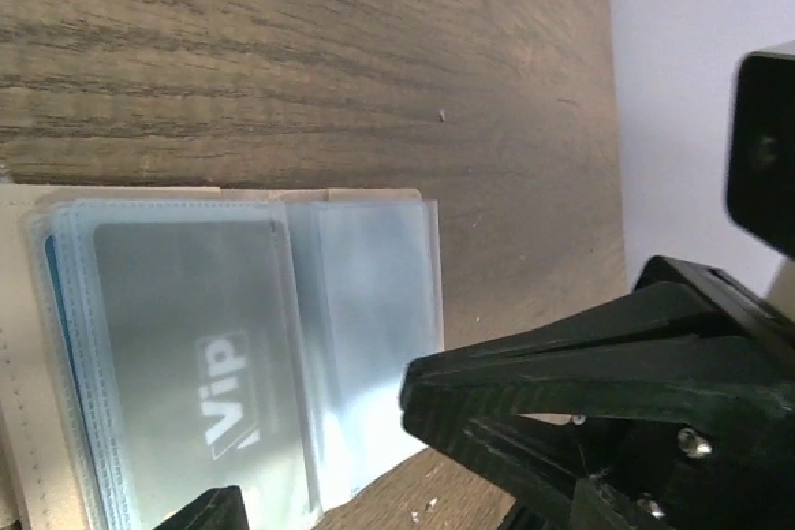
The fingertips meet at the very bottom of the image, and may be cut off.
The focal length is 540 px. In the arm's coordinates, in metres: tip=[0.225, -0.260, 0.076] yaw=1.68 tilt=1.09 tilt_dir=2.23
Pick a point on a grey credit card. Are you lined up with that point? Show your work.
Grey credit card: at (182, 359)
Spot straight below the gripper: (185, 475)
Offset right in the image ≈ -0.001 m
Offset up in the image ≈ 0.028 m
Image right, in the arm's axes = (cos(yaw), sin(yaw)) = (cos(1.68), sin(1.68)) = (-0.109, 0.994)
Image up, in the arm's axes = (-sin(yaw), cos(yaw)) = (-0.994, -0.109)
Move = offset right · image right + offset up · image up = -0.001 · (-0.109, 0.994) + 0.028 · (-0.994, -0.109) = (-0.028, -0.004) m
Target = tip + move = (0.225, -0.260) + (-0.028, -0.004) = (0.197, -0.264) m
Length of the move = √((-0.028)² + (-0.004)²) = 0.028 m
Lined up (within 0.02 m)? 0.028 ≥ 0.02, so no
